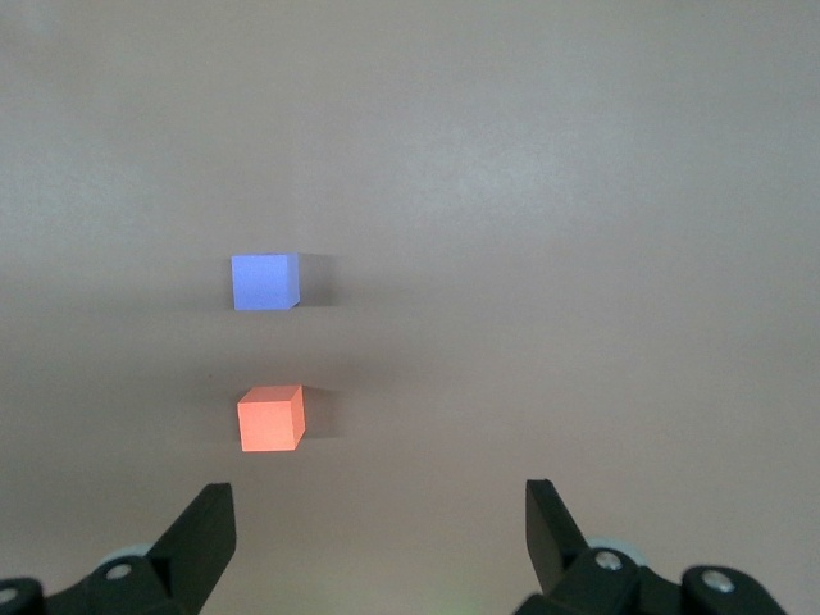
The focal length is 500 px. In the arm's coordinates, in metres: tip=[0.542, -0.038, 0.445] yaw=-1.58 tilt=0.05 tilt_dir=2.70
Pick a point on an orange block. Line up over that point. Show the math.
Orange block: pixel (272, 410)
Going straight down, the gripper lands at: (407, 300)
Offset right in the picture ≈ -0.156 m
Offset up in the picture ≈ -0.116 m
Picture right, in the arm's axes = (cos(yaw), sin(yaw)) = (cos(-1.58), sin(-1.58)) = (-0.009, -1.000)
Picture up, in the arm's axes = (-sin(yaw), cos(yaw)) = (1.000, -0.009)
Move = offset right * picture right + offset up * picture up = -0.156 * (-0.009, -1.000) + (-0.116) * (1.000, -0.009) = (-0.115, 0.157) m
New position = tip + move = (0.542, -0.038) + (-0.115, 0.157) = (0.427, 0.119) m
Length of the move = sqrt((-0.115)^2 + 0.157^2) = 0.195 m
Lined up to begin with (within 0.02 m)? 0.195 >= 0.02, so no
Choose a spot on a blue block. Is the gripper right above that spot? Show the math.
Blue block: pixel (265, 278)
Going straight down, the gripper lands at: (407, 300)
Offset right in the picture ≈ -0.153 m
Offset up in the picture ≈ 0.035 m
Picture right, in the arm's axes = (cos(yaw), sin(yaw)) = (cos(-1.58), sin(-1.58)) = (-0.009, -1.000)
Picture up, in the arm's axes = (-sin(yaw), cos(yaw)) = (1.000, -0.009)
Move = offset right * picture right + offset up * picture up = -0.153 * (-0.009, -1.000) + 0.035 * (1.000, -0.009) = (0.036, 0.153) m
New position = tip + move = (0.542, -0.038) + (0.036, 0.153) = (0.578, 0.115) m
Length of the move = sqrt(0.036^2 + 0.153^2) = 0.157 m
Lined up (within 0.02 m)? 0.157 >= 0.02, so no
